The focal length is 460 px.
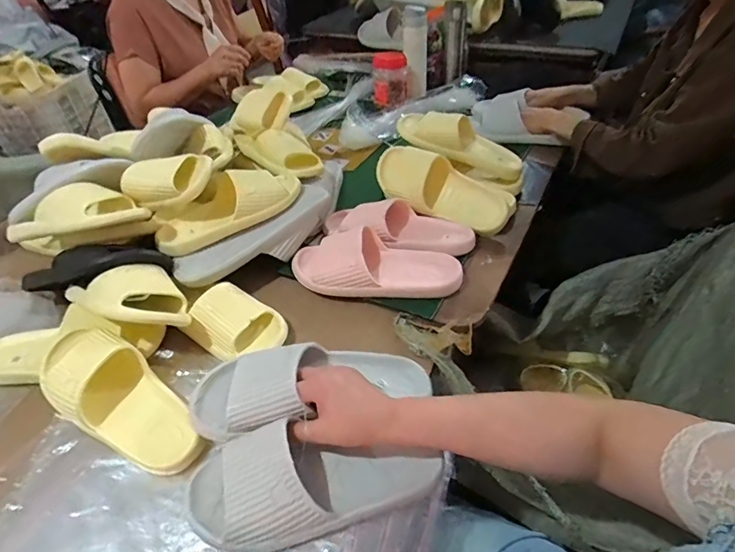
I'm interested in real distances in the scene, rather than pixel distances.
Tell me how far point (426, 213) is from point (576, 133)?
1.379 feet

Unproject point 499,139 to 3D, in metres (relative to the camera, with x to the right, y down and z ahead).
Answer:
(0.307, -0.318, 1.062)

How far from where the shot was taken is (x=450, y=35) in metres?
1.307

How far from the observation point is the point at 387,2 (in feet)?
4.945

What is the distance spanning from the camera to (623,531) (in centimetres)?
57.7

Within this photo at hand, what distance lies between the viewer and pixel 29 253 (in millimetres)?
847

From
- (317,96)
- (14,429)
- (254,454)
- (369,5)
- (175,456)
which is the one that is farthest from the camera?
(369,5)

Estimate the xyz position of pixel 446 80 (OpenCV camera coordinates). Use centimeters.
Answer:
(23.7, -58.4, 136.4)

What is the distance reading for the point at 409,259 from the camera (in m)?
0.721

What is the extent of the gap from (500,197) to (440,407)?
47.5 cm

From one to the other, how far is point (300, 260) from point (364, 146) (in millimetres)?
444

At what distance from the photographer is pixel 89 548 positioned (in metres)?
0.453

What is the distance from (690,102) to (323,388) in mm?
802

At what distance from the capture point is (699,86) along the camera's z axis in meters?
0.749

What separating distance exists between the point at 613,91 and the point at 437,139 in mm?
503

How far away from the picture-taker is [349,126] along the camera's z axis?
105.5cm

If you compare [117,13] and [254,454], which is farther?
[117,13]

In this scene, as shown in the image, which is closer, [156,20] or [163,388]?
[163,388]

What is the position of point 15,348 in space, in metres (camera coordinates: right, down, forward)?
(-0.496, 0.102, 0.641)

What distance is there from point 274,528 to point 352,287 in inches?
13.37

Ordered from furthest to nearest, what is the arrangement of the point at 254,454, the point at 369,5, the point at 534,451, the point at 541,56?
the point at 369,5 → the point at 541,56 → the point at 254,454 → the point at 534,451

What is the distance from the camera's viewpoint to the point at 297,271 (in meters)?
0.728

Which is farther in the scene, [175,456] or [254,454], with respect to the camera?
[175,456]
